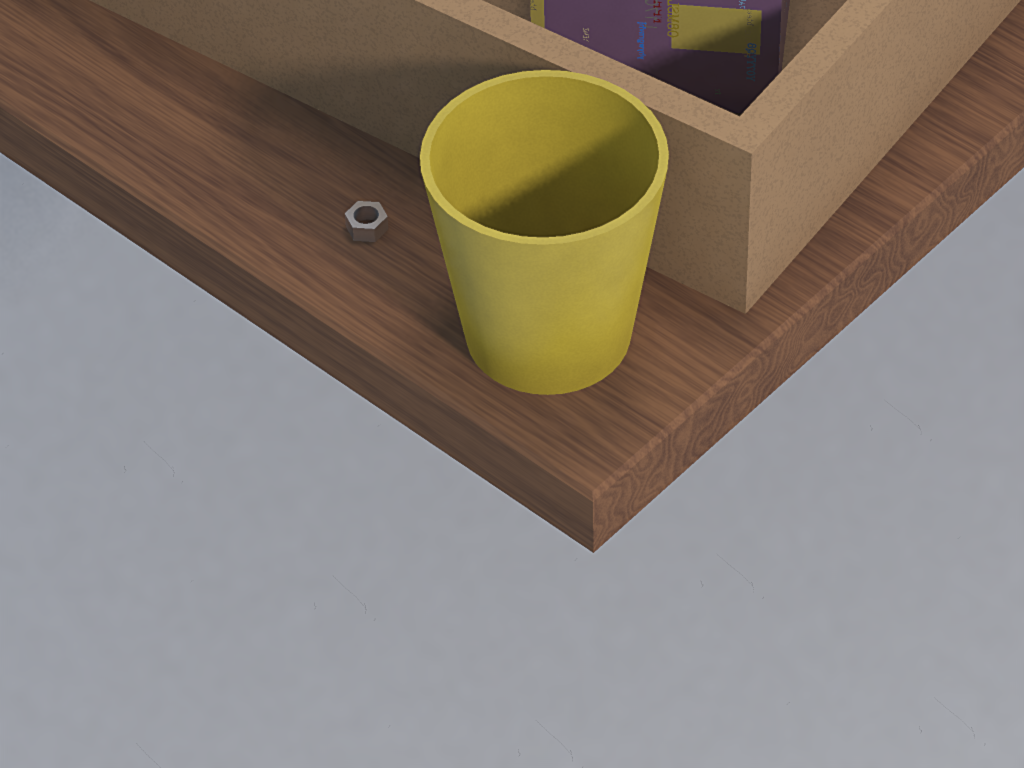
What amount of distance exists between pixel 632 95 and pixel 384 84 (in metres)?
0.12

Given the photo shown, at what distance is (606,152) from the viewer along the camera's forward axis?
44.30 inches

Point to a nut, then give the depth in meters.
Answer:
(366, 213), 1.188 meters

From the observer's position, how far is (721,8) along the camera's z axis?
1180 mm

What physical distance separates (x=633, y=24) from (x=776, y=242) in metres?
0.10

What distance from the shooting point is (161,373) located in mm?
2111

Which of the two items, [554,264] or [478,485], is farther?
[478,485]

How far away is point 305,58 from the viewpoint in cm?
121.1

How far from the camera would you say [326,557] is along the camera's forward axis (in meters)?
2.01

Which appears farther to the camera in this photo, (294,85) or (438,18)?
(294,85)

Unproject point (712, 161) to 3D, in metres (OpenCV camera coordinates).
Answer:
(0.065, -0.072, 1.114)

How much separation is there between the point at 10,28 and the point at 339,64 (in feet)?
0.45

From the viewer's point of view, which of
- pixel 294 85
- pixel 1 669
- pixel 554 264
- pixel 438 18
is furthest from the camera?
pixel 1 669

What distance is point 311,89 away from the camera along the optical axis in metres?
1.22

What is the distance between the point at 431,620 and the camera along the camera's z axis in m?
1.98

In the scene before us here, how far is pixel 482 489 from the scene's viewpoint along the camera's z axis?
6.703ft

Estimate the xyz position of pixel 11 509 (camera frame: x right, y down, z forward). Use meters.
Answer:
(-0.296, 0.074, 2.041)

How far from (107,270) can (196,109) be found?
0.95 metres
